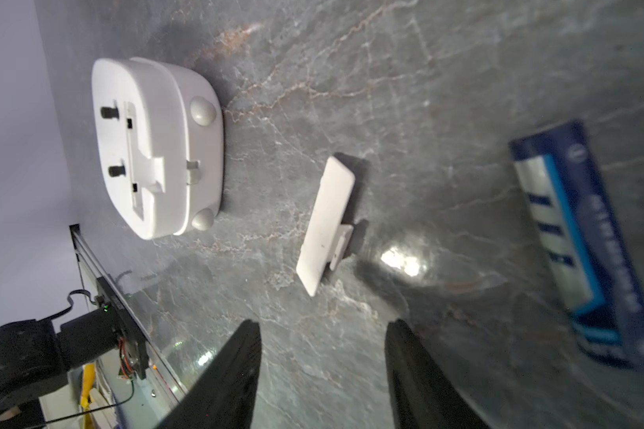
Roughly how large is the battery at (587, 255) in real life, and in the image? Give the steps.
Physical span ≈ 4.9 cm
Edge pixels: (542, 130), (628, 367)
Span in the image = √((628 − 542)² + (367 − 130)²) = 252 px
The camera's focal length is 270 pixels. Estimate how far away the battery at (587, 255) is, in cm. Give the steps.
Distance = focal length × physical span ÷ span in the image = 270 × 4.9 ÷ 252 = 5.2 cm
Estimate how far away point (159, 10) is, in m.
0.174
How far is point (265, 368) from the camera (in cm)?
16.4
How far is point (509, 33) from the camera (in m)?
0.065
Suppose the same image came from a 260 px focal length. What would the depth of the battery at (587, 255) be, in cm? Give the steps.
Distance = focal length × physical span ÷ span in the image = 260 × 4.9 ÷ 252 = 5.1 cm
